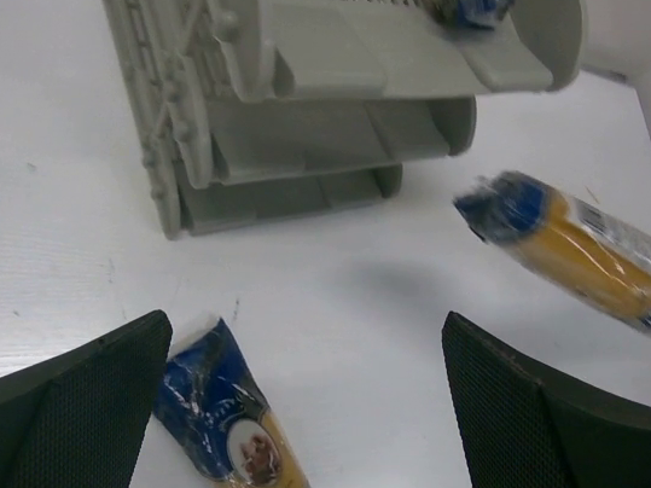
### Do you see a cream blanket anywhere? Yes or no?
No.

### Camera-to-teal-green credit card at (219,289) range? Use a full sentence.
This image doesn't seem to have a teal-green credit card in it.

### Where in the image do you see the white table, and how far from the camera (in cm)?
(33,213), 36.5 centimetres

